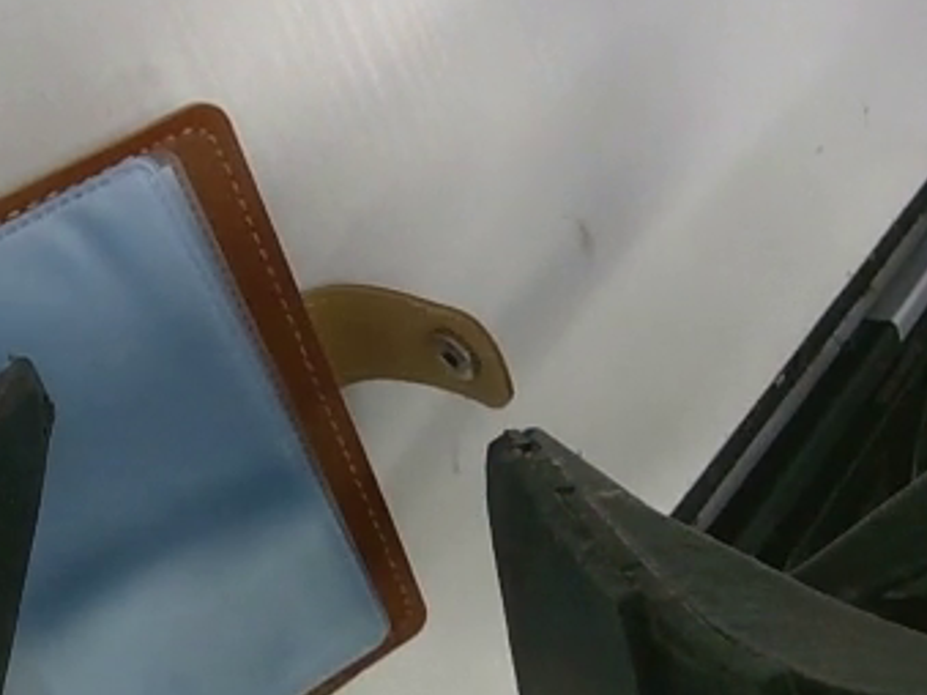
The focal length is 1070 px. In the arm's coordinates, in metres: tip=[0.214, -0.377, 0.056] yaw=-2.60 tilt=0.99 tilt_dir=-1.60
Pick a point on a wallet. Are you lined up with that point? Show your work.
Wallet: pixel (220, 573)
Going straight down, the gripper lands at: (201, 437)
Error right in the picture: about 0.005 m
Error up in the picture: about -0.023 m
Picture right, in the arm's axes = (cos(yaw), sin(yaw)) = (cos(-2.60), sin(-2.60)) = (-0.857, -0.516)
Picture up, in the arm's axes = (-sin(yaw), cos(yaw)) = (0.516, -0.857)
Move = error right * picture right + error up * picture up = 0.005 * (-0.857, -0.516) + (-0.023) * (0.516, -0.857) = (-0.016, 0.017) m
Target = tip + move = (0.214, -0.377) + (-0.016, 0.017) = (0.198, -0.360) m
Length of the move = sqrt((-0.016)^2 + 0.017^2) = 0.023 m
Lined up (within 0.02 m)? 0.023 >= 0.02, so no
